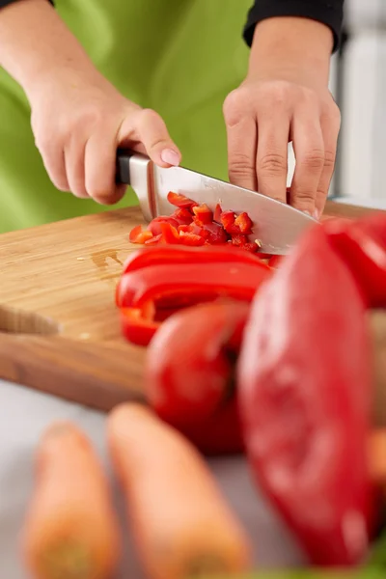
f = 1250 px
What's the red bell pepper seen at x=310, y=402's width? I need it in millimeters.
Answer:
Somewhere near 66 mm.
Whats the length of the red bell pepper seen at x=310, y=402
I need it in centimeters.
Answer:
My estimate is 17.2 cm.
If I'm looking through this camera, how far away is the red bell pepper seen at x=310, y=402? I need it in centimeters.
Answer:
64.0 cm or so.
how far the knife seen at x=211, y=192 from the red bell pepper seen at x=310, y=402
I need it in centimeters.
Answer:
That's roughly 47.9 cm.
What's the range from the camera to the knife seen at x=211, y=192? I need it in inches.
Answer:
Depth: 43.1 in.
